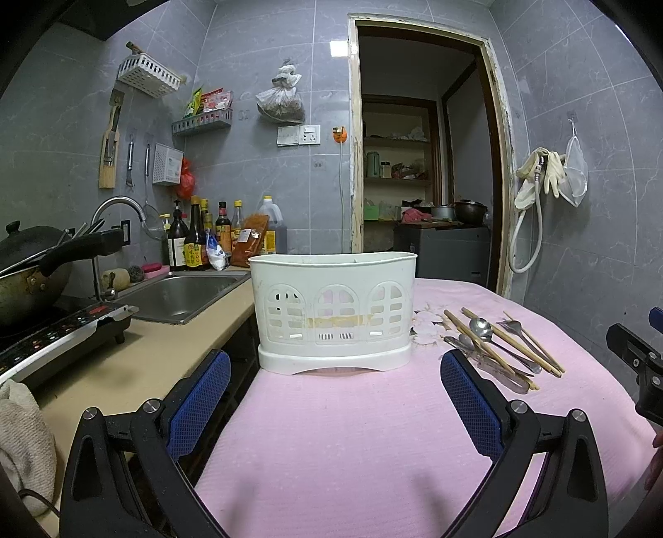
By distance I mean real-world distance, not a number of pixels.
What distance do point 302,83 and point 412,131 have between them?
5.095 ft

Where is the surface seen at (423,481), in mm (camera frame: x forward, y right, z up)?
(124, 61, -137)

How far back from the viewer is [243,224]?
914 mm

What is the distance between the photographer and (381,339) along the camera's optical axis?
0.269 meters

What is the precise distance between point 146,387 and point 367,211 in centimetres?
203.8

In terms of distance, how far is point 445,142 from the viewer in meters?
1.850

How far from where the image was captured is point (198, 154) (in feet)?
2.971

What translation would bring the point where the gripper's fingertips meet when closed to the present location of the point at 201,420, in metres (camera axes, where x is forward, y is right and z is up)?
(-0.056, -0.048, -0.017)

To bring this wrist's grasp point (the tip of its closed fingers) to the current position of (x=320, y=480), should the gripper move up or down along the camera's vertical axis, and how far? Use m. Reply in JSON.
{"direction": "down", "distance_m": 0.100}

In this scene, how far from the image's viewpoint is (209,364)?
0.090m

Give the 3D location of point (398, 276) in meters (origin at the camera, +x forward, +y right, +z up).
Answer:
(0.259, 0.067, 0.003)

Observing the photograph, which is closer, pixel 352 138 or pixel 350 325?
pixel 350 325

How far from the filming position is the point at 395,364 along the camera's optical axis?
0.277m

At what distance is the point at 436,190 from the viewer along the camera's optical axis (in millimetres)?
2018

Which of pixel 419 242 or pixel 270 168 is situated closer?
pixel 270 168

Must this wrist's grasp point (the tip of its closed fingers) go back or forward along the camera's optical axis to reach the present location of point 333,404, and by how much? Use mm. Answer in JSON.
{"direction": "forward", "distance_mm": 89}

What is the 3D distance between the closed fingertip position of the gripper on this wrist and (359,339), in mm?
140

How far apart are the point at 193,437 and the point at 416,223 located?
1494 mm

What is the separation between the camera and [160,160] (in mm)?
711

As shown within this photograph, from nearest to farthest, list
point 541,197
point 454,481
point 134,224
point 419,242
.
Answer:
1. point 454,481
2. point 134,224
3. point 541,197
4. point 419,242

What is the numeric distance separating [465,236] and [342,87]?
1030 millimetres

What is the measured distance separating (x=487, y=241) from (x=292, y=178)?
3.879ft

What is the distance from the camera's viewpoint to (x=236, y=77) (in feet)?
2.667

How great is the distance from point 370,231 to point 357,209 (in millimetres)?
1319

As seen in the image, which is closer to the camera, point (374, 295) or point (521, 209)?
point (374, 295)

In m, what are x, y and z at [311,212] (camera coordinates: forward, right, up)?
(0.958, -0.082, 0.258)

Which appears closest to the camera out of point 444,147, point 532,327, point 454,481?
point 454,481
